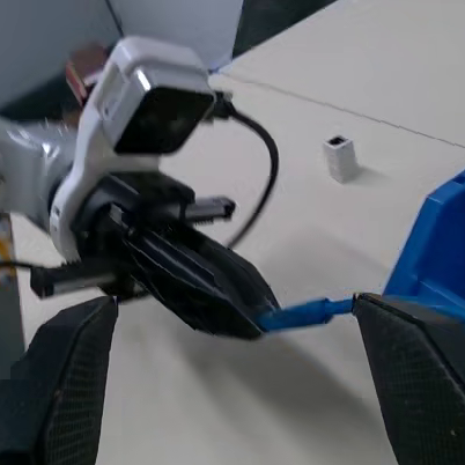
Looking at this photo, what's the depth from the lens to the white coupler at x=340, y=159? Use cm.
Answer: It's roughly 37.4 cm from the lens.
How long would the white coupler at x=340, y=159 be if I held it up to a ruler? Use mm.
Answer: About 41 mm, I think.
